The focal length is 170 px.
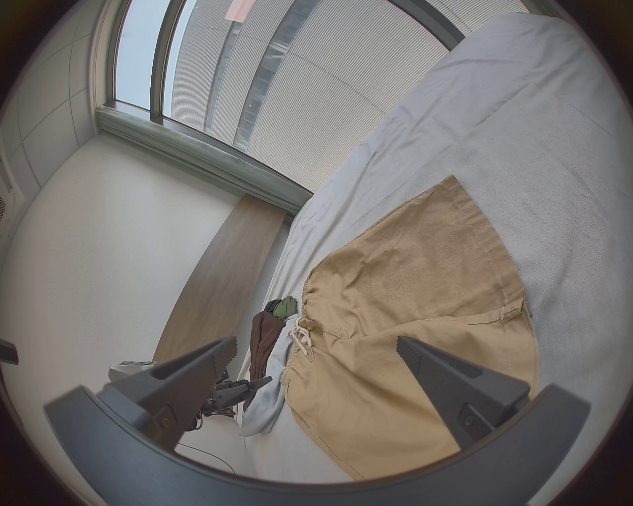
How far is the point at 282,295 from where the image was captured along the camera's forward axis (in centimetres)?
74.9

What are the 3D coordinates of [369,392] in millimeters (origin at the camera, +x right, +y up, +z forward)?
(71, -183, 182)

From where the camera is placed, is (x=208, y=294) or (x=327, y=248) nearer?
(x=327, y=248)

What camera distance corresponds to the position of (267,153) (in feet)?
3.720

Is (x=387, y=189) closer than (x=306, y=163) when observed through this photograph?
Yes

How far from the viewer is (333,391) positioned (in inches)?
9.51

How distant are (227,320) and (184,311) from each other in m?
0.258

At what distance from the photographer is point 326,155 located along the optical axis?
1.052 m

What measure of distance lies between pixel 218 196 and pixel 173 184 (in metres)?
0.415

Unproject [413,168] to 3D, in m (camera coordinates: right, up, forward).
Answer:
(0.215, 0.188, 0.321)

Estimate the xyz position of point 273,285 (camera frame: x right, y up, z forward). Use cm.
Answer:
(-23.8, -17.8, 93.3)

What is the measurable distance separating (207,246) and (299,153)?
2.985 ft

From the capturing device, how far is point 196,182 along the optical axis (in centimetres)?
121.0

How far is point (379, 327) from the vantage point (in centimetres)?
23.5

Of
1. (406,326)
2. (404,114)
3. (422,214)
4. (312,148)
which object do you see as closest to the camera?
(406,326)

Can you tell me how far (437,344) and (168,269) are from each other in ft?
4.225

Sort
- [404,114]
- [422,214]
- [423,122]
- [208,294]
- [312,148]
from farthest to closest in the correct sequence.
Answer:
[312,148], [208,294], [404,114], [423,122], [422,214]

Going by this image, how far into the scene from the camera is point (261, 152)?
114.5 centimetres

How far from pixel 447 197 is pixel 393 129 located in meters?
0.470

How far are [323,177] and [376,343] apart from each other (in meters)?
1.170

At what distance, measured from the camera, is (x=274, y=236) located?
1274mm

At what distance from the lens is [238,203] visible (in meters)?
1.264

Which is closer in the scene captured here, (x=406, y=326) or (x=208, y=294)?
(x=406, y=326)
